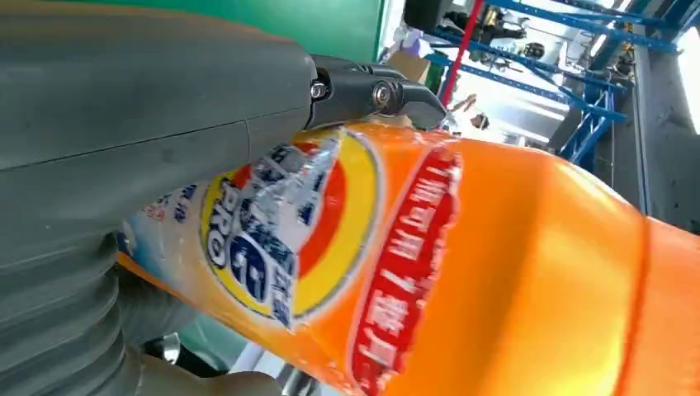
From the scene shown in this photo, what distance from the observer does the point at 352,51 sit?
776 mm
